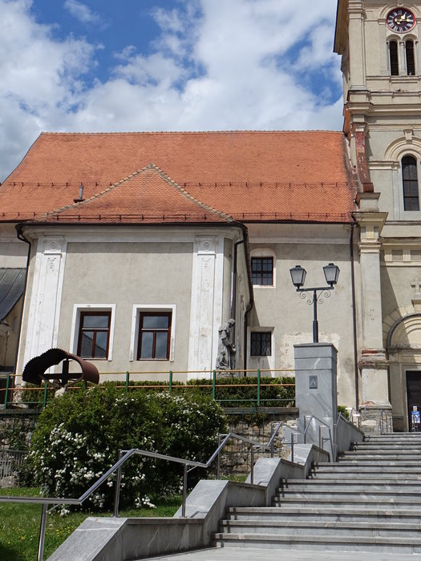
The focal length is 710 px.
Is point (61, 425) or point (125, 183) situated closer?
point (61, 425)

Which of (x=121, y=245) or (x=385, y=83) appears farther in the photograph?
(x=385, y=83)

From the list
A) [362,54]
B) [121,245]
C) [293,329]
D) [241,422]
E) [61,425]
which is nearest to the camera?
[61,425]

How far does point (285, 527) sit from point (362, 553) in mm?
1354

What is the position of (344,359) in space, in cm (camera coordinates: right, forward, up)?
(556, 2957, -327)

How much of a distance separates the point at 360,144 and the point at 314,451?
2207 centimetres

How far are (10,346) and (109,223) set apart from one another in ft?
23.1

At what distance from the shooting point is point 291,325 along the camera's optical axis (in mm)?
30168

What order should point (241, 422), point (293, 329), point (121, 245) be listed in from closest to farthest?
point (241, 422)
point (121, 245)
point (293, 329)

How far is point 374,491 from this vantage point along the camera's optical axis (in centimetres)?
1253

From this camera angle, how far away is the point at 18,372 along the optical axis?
847 inches

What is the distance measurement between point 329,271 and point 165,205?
7.37m

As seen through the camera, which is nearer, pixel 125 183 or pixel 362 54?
pixel 125 183

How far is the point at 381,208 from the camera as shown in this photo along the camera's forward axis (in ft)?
108

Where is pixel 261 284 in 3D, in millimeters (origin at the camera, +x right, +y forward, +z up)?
(2183, 30707, -147)

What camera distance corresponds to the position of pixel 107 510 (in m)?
12.1

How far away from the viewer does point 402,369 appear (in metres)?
31.0

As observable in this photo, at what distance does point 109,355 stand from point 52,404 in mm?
8113

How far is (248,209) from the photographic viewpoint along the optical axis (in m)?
31.7

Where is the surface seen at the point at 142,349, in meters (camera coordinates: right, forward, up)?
(-2.02, 21.37, -2.06)

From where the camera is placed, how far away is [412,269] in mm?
31962

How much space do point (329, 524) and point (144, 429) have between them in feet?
12.7

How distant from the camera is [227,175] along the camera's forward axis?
33.6 m
